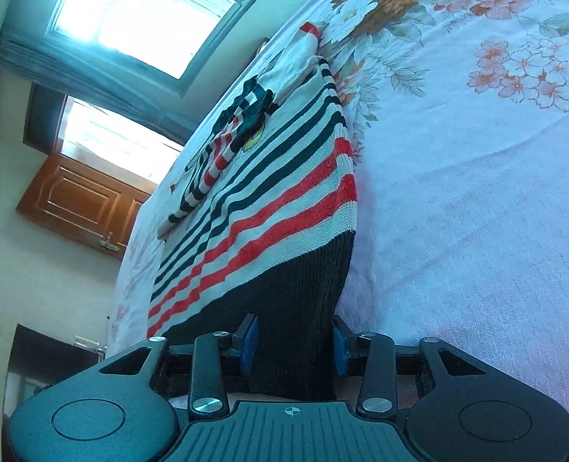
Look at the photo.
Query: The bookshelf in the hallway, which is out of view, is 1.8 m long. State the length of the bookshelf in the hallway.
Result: The bookshelf in the hallway is 1.8 m long.
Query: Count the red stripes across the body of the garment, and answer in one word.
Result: Two
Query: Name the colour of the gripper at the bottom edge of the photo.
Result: Black
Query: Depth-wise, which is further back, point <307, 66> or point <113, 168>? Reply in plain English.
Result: Of point <307, 66> and point <113, 168>, the more remote from the camera is point <113, 168>.
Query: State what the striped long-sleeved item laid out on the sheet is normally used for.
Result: Wearing on the upper body
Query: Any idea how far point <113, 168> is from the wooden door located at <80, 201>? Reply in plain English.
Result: Between point <113, 168> and the wooden door located at <80, 201>, the distance is 57.2 cm.
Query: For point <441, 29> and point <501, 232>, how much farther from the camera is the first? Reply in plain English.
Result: Behind point <501, 232>, at a greater camera distance, sits point <441, 29>, by 7.6 cm.
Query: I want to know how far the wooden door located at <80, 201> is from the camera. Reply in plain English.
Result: From where the picture was taken, the wooden door located at <80, 201> is about 222.0 cm away.
